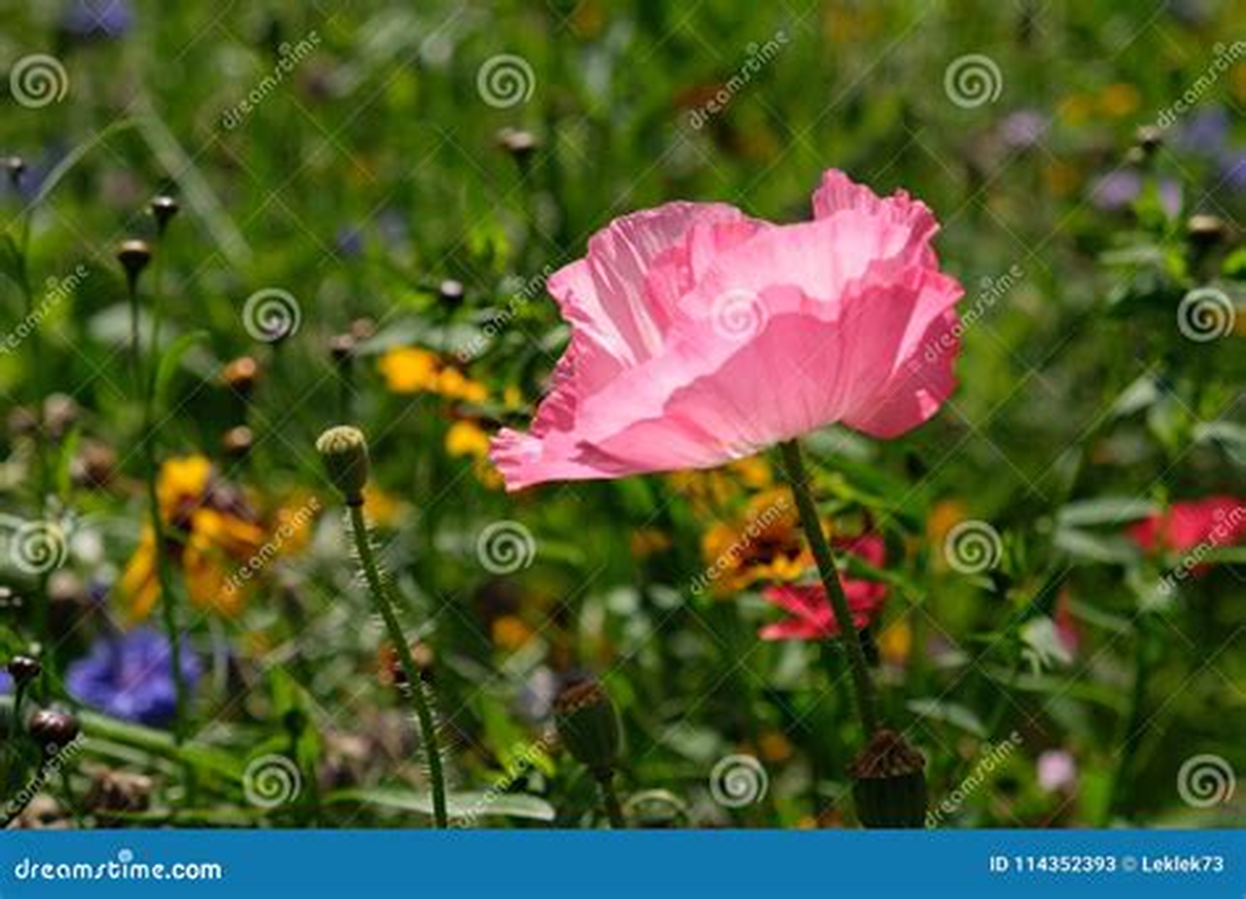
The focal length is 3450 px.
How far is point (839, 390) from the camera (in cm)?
54.0
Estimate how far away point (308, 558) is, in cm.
77.8
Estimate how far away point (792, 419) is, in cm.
53.9
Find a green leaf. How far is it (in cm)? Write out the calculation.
Pixel: (453, 803)
Edge pixels: (324, 797), (553, 808)
Size in pixels = √((553 − 324)² + (808 − 797)²) = 229 px
Real size ≈ 4.0 cm
Distance from the camera = focal length × real size / size in pixels = 3450 × 4.0 / 229 = 60.3 cm
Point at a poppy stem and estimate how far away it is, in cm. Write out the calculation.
Pixel: (400, 658)
Edge pixels: (353, 503), (448, 824)
Size in pixels = √((448 − 353)² + (824 − 503)²) = 335 px
Real size ≈ 5.4 cm
Distance from the camera = focal length × real size / size in pixels = 3450 × 5.4 / 335 = 55.6 cm
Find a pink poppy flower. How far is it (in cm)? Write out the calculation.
Pixel: (739, 335)
Edge pixels: (498, 440), (955, 282)
Size in pixels = √((955 − 498)² + (440 − 282)²) = 484 px
Real size ≈ 7.5 cm
Distance from the camera = focal length × real size / size in pixels = 3450 × 7.5 / 484 = 53.5 cm
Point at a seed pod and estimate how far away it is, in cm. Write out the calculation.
Pixel: (889, 784)
Edge pixels: (884, 729), (895, 826)
Size in pixels = √((895 − 884)² + (826 − 729)²) = 98 px
Real size ≈ 1.5 cm
Distance from the camera = focal length × real size / size in pixels = 3450 × 1.5 / 98 = 52.8 cm
